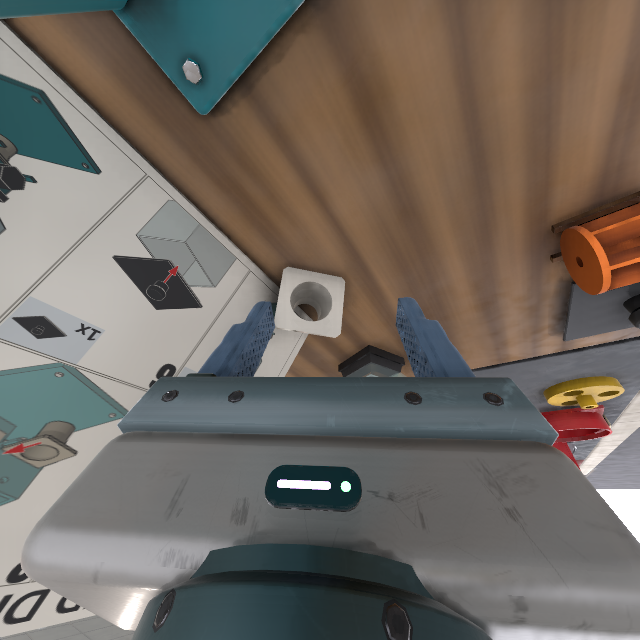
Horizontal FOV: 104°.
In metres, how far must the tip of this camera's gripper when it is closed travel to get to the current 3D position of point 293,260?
0.10

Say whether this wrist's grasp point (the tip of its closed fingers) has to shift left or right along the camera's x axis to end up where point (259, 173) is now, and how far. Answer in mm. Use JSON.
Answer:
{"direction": "left", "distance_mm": 53}

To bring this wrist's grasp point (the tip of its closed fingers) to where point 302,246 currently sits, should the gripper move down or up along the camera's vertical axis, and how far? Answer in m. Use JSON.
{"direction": "up", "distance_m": 0.063}

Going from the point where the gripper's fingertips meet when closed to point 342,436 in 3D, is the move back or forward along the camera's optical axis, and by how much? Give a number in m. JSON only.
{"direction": "back", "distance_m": 0.103}

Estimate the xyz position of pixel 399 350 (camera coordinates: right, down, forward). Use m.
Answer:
(0.119, 0.046, 0.370)

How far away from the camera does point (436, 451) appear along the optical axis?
0.05 metres

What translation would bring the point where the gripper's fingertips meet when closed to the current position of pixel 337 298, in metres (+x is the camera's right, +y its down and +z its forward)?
(0.009, -0.017, 0.084)

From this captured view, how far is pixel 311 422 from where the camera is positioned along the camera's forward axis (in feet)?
0.21

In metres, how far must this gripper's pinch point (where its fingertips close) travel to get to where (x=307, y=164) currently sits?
0.11

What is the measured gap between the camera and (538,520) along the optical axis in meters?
0.04

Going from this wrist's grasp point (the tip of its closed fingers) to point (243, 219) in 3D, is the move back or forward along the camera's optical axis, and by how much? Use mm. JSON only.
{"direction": "forward", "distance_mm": 46}

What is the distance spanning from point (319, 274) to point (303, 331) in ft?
0.21

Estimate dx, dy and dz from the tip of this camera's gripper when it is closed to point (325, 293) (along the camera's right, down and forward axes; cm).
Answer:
(-0.3, -2.3, 9.2)

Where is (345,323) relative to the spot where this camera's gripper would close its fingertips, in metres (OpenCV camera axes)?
(0.024, 0.009, 0.158)

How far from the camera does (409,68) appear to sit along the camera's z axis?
13.4 cm

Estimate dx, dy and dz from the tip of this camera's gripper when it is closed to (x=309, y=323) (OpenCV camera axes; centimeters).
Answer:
(-1.9, 0.8, 7.1)

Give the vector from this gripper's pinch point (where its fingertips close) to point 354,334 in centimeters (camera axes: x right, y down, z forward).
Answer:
(3.9, 2.5, 17.8)

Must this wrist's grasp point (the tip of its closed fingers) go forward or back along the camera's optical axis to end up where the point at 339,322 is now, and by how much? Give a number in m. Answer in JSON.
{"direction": "forward", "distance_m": 0.077}

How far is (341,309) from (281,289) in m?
0.06
